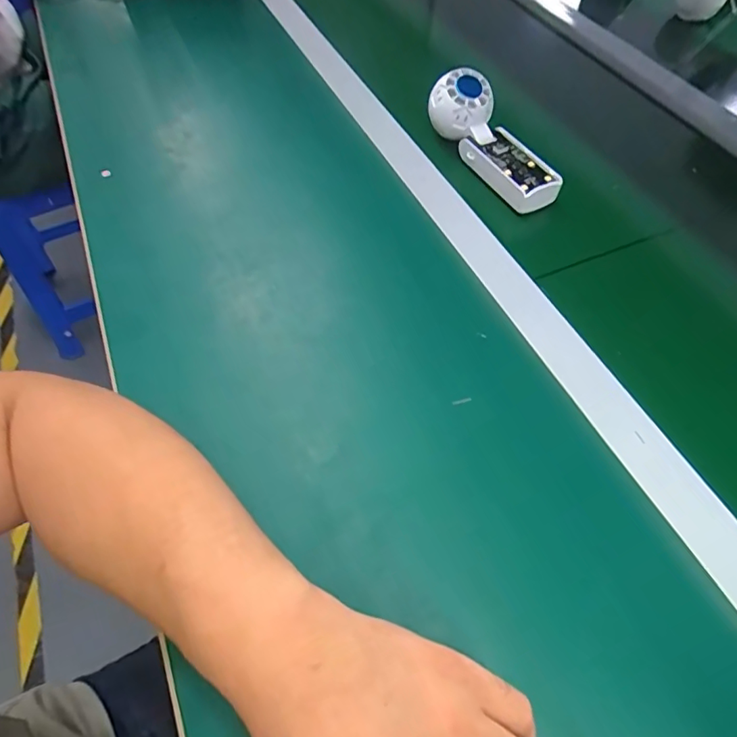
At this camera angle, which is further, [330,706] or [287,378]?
[287,378]

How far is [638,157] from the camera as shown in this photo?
1363 mm

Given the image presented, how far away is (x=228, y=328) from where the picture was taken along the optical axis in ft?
1.333

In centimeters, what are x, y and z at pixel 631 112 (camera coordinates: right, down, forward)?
(71.0, -69.0, 135.8)

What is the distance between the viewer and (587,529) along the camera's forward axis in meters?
0.341

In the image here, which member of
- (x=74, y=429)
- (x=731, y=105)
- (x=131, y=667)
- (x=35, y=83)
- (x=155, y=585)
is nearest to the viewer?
(x=155, y=585)

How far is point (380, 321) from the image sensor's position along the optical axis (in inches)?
15.57

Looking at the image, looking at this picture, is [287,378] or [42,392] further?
[287,378]

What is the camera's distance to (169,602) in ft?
0.734

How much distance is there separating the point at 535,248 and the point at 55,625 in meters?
1.603

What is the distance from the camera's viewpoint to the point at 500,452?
354 millimetres

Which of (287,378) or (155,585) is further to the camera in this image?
(287,378)

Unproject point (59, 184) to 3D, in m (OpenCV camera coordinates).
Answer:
(-0.528, -0.315, 0.860)

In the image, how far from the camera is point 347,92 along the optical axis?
1142mm

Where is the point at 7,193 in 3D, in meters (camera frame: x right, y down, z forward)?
(-0.632, -0.306, 0.881)

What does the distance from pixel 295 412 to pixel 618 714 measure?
0.857 ft

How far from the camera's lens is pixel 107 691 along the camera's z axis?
0.428 meters

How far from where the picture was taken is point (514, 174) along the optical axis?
0.474 m

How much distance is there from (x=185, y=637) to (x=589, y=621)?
0.784 ft

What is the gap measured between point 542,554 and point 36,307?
3.993 ft

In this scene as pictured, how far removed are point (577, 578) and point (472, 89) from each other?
0.454 metres

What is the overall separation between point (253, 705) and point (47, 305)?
3.913 feet

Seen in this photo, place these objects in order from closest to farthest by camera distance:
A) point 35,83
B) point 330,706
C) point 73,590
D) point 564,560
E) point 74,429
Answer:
point 330,706, point 74,429, point 564,560, point 35,83, point 73,590
